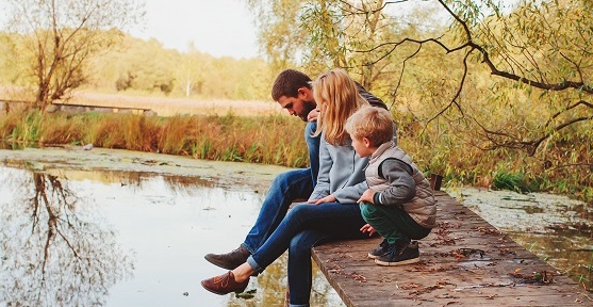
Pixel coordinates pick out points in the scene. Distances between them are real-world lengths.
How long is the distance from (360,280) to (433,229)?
5.48ft

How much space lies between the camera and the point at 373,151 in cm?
427

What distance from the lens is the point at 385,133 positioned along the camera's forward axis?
420 centimetres

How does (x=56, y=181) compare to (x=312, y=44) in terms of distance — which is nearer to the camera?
(x=312, y=44)

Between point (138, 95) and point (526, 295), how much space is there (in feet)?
128

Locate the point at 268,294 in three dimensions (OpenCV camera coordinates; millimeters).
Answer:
(-192, 985, 5979)

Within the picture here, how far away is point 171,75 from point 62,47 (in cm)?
3903

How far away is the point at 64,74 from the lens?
1952cm

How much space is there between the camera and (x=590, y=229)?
8565 millimetres

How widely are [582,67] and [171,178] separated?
653 centimetres

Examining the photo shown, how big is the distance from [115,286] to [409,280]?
2.64m

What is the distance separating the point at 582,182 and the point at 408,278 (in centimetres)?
816

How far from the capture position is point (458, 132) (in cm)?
737

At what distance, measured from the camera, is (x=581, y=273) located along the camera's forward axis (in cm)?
651

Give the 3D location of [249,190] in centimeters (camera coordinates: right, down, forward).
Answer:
(-59, 46, 1079)

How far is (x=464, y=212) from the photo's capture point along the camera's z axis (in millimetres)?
6339

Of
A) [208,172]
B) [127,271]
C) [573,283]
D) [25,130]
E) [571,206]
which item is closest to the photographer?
[573,283]

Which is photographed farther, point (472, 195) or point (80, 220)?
point (472, 195)

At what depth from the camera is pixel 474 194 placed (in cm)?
1082

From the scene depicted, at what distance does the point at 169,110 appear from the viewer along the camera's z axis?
90.8ft

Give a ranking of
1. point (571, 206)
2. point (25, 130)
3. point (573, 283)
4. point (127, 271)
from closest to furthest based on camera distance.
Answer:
point (573, 283), point (127, 271), point (571, 206), point (25, 130)

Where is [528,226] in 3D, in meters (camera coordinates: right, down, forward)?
(2.30, 0.72, 8.38)

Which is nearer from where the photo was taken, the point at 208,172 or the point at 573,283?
the point at 573,283
